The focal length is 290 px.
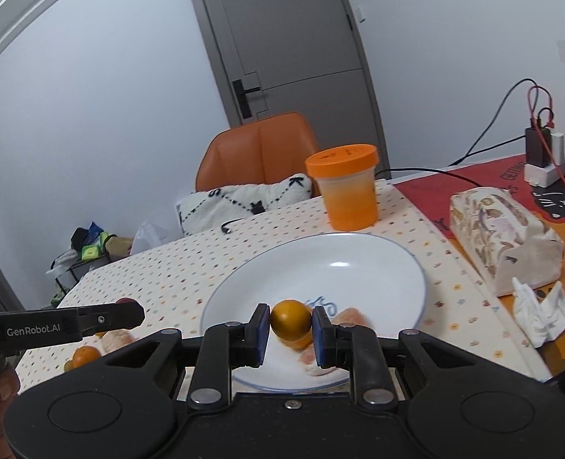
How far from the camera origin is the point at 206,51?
1466 millimetres

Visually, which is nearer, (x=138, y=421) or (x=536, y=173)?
(x=138, y=421)

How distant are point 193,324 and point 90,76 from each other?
6.356ft

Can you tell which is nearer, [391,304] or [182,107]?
[391,304]

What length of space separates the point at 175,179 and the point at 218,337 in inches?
72.19

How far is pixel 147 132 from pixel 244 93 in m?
0.645

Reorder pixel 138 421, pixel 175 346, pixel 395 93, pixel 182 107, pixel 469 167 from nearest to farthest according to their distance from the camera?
pixel 138 421 → pixel 175 346 → pixel 469 167 → pixel 395 93 → pixel 182 107

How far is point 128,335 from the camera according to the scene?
0.977ft

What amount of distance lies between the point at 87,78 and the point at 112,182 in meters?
0.750

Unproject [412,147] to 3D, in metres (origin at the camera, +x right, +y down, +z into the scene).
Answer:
(0.664, -0.428, 1.369)

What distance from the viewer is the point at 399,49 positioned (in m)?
1.105

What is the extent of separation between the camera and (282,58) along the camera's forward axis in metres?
1.511

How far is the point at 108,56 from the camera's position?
54.59 inches

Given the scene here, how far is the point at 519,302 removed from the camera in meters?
0.172

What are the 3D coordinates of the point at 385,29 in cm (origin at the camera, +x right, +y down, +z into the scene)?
(49.1, -98.6, 113.4)

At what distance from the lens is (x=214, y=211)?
0.931 m

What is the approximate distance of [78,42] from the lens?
130.1 centimetres

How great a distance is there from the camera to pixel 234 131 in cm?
104.9

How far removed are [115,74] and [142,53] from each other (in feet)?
0.720

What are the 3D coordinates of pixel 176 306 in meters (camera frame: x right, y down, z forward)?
(-0.145, 0.103, 0.373)

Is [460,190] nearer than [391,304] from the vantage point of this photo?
No

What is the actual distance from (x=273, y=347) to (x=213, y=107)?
164.3cm

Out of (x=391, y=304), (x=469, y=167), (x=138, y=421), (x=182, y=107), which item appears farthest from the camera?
(x=182, y=107)
